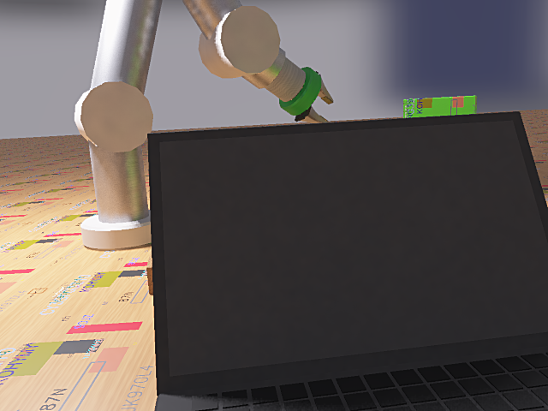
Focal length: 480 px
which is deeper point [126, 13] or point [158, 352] Of the two, point [126, 13] and point [158, 352], the farther is point [126, 13].
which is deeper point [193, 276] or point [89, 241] Of the two, point [193, 276] and point [89, 241], the farther is point [89, 241].
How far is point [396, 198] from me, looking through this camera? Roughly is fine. Seen from the camera, point [396, 198] lies at a depth of 37 centimetres.
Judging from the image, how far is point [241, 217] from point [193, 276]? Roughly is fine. The estimated distance from point [193, 276] to point [241, 217] is 6 centimetres.
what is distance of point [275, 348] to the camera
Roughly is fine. The depth of point [275, 348] is 33 centimetres.
